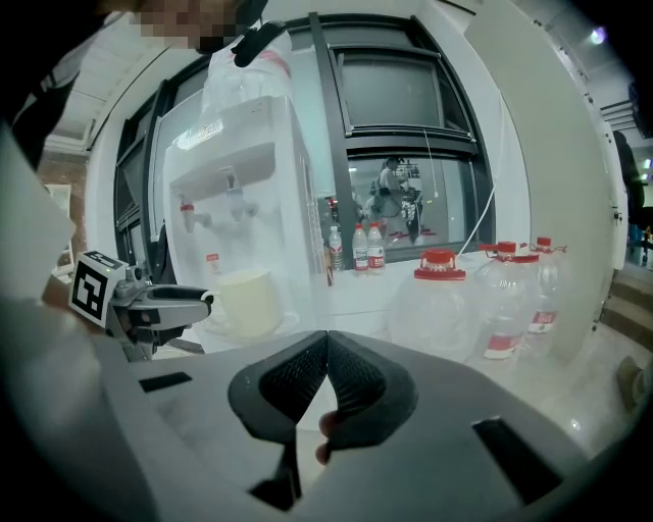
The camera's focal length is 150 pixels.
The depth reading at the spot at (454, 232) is 97.3 cm.
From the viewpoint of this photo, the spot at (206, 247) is 26.5 cm away.
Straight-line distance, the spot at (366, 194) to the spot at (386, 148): 29.7 cm.
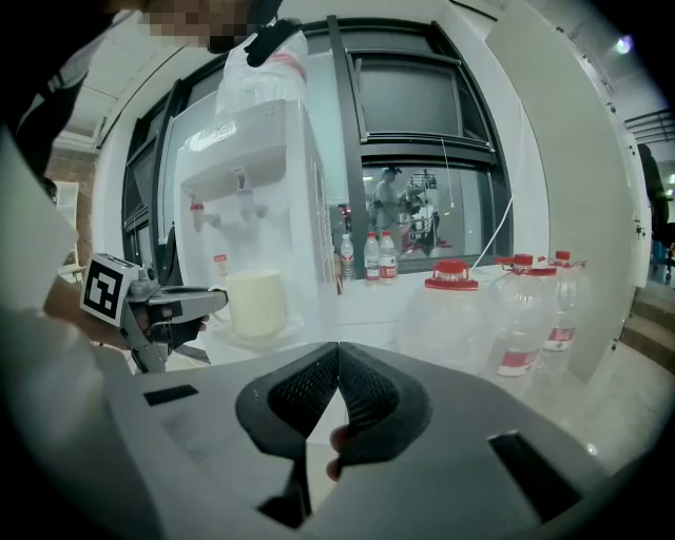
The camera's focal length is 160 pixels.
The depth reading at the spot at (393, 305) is 51.5 cm.
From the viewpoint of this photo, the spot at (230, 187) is 25.3 cm away.
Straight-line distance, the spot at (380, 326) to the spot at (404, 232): 72.4 cm.
